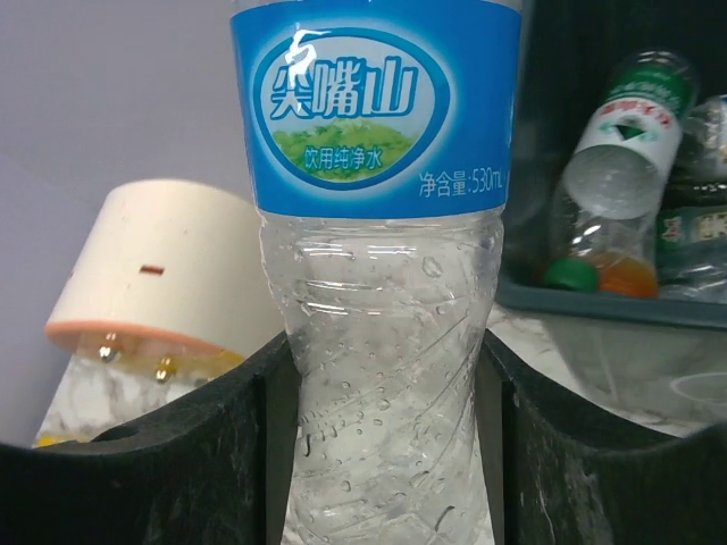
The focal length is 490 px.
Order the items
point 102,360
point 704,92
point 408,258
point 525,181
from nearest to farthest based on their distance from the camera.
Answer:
point 408,258, point 525,181, point 704,92, point 102,360

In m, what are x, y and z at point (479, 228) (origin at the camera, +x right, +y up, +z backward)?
(0.026, 0.010, -0.108)

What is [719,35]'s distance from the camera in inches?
12.85

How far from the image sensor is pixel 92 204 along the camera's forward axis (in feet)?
3.029

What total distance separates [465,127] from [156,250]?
460mm

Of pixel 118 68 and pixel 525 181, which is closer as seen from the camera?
pixel 525 181

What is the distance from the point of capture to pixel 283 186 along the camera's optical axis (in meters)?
0.103

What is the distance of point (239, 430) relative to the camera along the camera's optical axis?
0.288ft

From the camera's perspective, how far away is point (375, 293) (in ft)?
0.355

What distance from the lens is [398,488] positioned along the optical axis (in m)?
0.123

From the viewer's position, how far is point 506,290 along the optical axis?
0.216m

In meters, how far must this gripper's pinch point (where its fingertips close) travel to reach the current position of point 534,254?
0.156

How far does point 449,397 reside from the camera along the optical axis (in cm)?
12.1

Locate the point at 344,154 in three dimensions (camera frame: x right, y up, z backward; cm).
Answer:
(-0.3, 2.3, -9.6)

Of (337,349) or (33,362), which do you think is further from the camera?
(33,362)

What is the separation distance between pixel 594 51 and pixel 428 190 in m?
0.347

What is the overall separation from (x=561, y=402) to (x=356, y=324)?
1.87 inches

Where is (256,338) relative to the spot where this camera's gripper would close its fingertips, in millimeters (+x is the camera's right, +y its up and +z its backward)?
(-120, -51, -387)

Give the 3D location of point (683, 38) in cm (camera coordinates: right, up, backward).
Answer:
(23.2, 17.1, -33.5)

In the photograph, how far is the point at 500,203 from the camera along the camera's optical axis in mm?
110

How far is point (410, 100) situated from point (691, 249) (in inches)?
15.20

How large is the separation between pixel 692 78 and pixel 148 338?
0.506 meters

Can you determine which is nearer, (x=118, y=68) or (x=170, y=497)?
(x=170, y=497)

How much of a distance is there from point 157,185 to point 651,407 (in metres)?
0.522

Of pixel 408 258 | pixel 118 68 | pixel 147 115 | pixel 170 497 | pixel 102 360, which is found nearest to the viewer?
pixel 170 497

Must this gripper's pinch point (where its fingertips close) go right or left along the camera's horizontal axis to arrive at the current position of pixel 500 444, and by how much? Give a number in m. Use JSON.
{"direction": "right", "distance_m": 0.022}

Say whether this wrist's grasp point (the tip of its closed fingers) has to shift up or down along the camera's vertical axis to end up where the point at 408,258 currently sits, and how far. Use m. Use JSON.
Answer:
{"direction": "up", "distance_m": 0.022}
